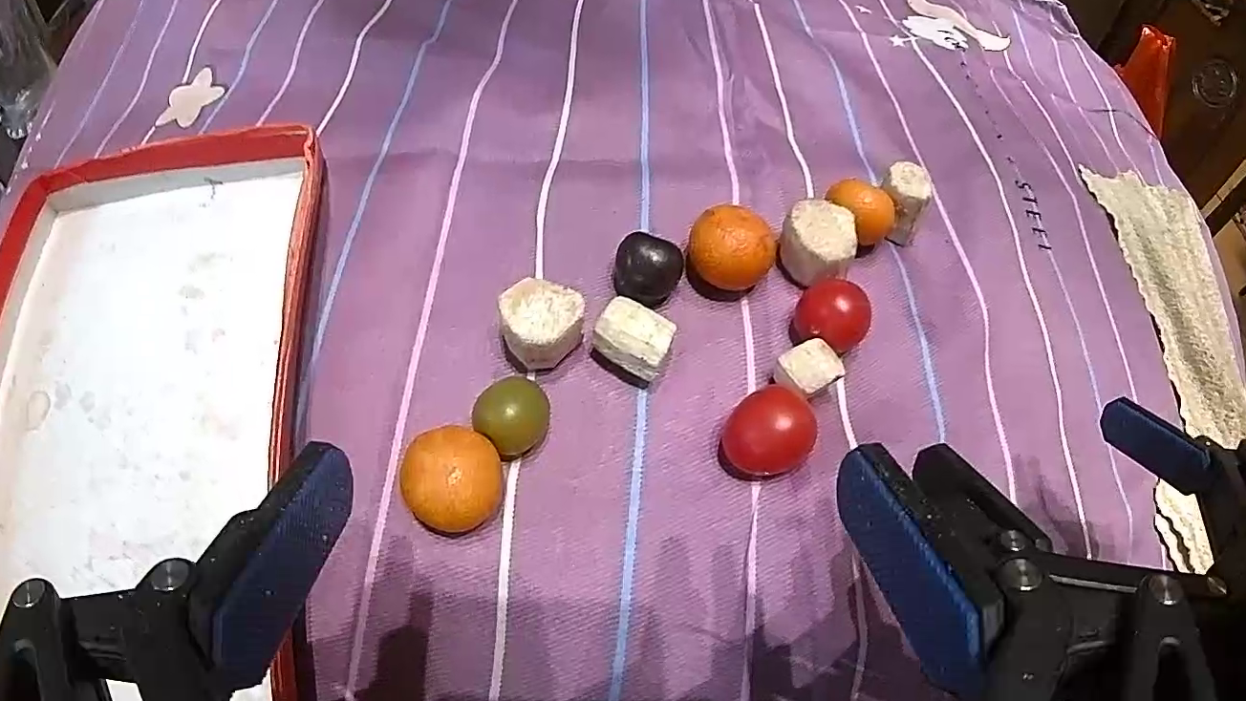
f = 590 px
### How far into the scene is the green fruit at (510, 412), counting from the camera? (Unit: cm) Number only.
19.3

### Ignore everything else; how wide is the big orange mandarin at (733, 248)? (Unit: cm) Number only.
3.5

### How far is the purple striped cloth at (658, 667) away from the green fruit at (510, 412)? (Unit: cm) Number only.
10.2

### Which one is closer to the lens, the purple striped cloth at (658, 667) or the big orange mandarin at (733, 248), in this image?
purple striped cloth

### need distance the red-rimmed white tray at (118, 416) to the big orange mandarin at (733, 248)
(Unit: cm) Number only.
27.4

